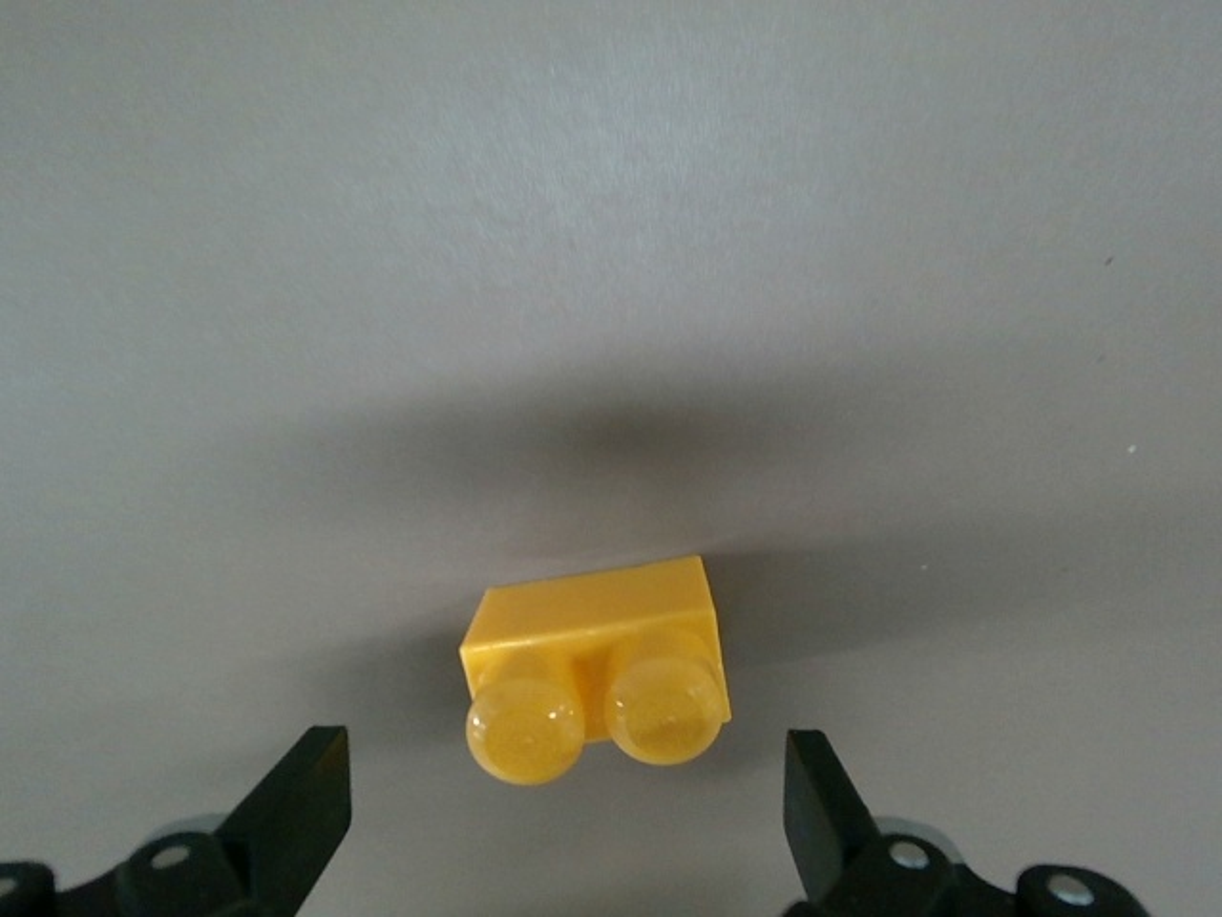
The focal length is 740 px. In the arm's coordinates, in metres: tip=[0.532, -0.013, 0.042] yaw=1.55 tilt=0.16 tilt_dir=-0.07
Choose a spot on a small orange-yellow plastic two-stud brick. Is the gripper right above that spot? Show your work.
Small orange-yellow plastic two-stud brick: at (594, 673)
Where the gripper would land: (570, 744)
Offset right in the image ~ 0.005 m
Offset up in the image ~ 0.008 m
Image right, in the arm's axes = (cos(yaw), sin(yaw)) = (cos(1.55), sin(1.55)) = (0.021, 1.000)
Image up, in the arm's axes = (-sin(yaw), cos(yaw)) = (-1.000, 0.021)
Move = offset right * image right + offset up * image up = 0.005 * (0.021, 1.000) + 0.008 * (-1.000, 0.021) = (-0.008, 0.005) m
Target = tip + move = (0.532, -0.013) + (-0.008, 0.005) = (0.524, -0.008) m
Distance to move = sqrt((-0.008)**2 + 0.005**2) = 0.009 m
Lined up (within 0.02 m)? 0.009 < 0.02, so yes
